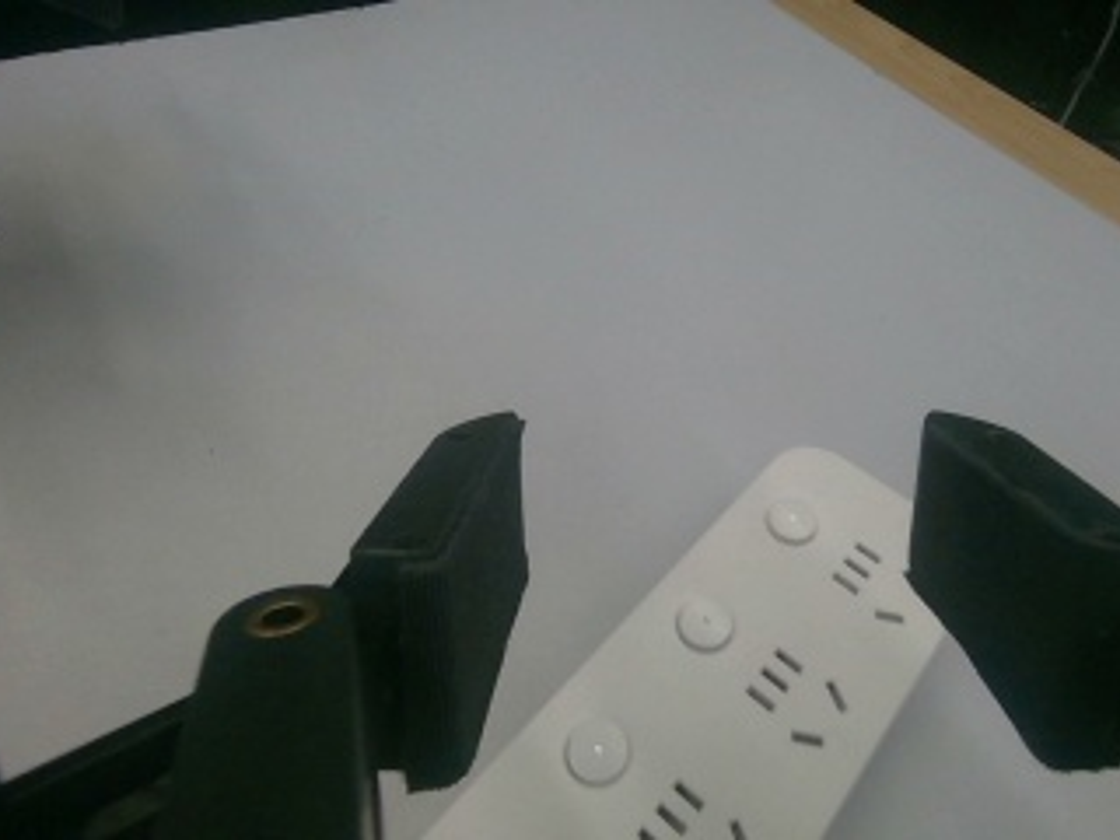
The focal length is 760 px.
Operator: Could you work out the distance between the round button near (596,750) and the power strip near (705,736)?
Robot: 0.026 meters
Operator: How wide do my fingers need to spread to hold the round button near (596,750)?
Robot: 0.014 meters
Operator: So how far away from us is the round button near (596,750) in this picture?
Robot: 0.177 meters
